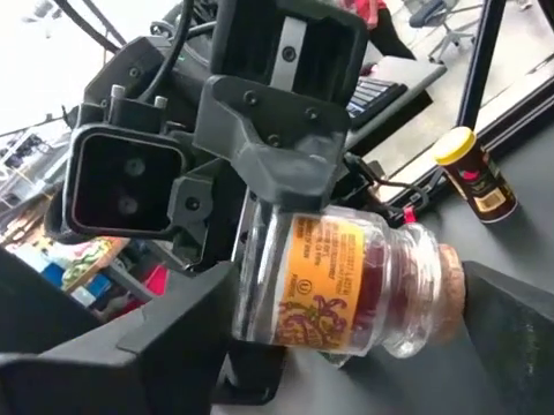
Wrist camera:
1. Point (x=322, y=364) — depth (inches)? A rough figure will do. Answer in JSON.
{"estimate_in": 18}
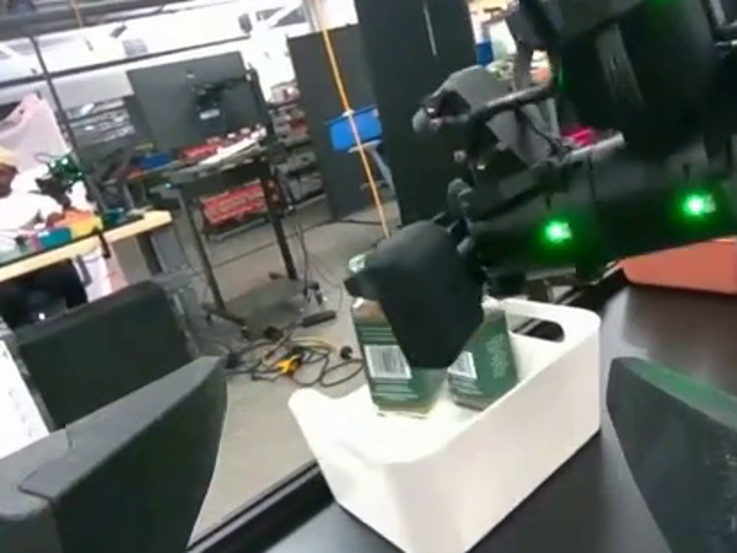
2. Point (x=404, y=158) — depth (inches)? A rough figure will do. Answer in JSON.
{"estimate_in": 132}
